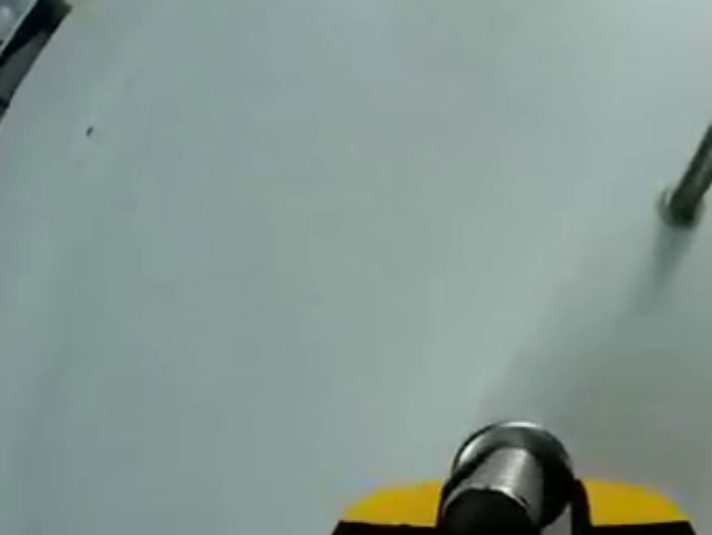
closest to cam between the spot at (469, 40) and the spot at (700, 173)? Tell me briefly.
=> The spot at (700, 173), by the look of it.
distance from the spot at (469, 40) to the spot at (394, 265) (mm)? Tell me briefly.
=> Roughly 114 millimeters in a straight line.
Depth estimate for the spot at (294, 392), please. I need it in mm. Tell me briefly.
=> Looks like 169 millimeters.
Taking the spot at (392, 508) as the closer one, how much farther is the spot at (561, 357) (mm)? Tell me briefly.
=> by 44 millimeters
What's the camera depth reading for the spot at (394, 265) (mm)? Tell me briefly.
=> Around 166 millimeters.
